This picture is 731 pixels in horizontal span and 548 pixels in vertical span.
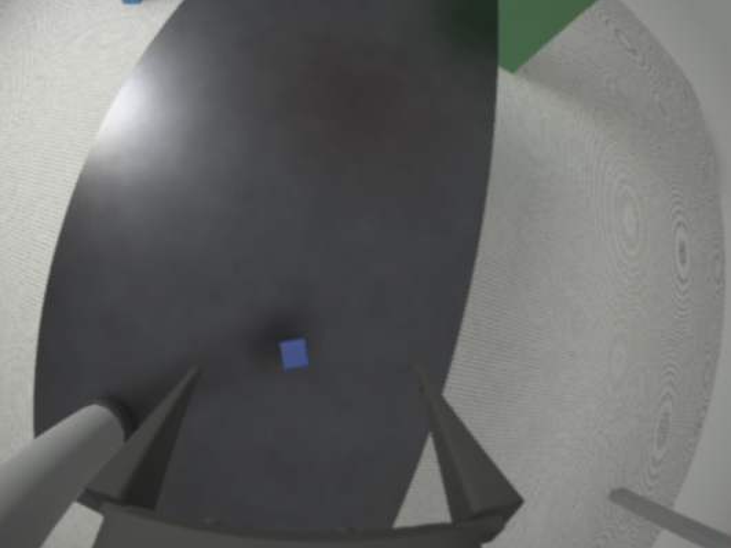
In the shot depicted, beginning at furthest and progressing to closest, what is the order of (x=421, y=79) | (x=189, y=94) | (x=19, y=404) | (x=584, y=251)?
1. (x=584, y=251)
2. (x=19, y=404)
3. (x=421, y=79)
4. (x=189, y=94)

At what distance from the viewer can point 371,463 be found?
41.7cm

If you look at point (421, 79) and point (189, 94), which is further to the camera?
point (421, 79)

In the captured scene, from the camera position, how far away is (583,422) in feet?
4.428

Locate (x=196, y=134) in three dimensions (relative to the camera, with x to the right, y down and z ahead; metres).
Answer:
(-0.233, -0.199, 0.388)

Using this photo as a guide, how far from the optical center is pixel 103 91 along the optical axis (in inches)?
35.01

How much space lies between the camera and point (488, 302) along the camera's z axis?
1.219 m

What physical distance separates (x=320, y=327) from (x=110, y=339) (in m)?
0.293

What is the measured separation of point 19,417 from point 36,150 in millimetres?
1136

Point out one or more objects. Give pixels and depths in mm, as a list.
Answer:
- block [293, 354]: 374 mm

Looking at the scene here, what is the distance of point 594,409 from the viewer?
1.376 metres

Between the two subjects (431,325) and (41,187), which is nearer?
(431,325)

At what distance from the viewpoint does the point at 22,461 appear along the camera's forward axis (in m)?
0.135

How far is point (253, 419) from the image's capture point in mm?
383

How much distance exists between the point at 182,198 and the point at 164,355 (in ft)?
0.687

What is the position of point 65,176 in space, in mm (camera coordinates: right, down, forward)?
(-1141, -392, 840)

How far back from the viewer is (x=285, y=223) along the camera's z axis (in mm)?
412

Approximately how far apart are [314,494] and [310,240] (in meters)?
0.363
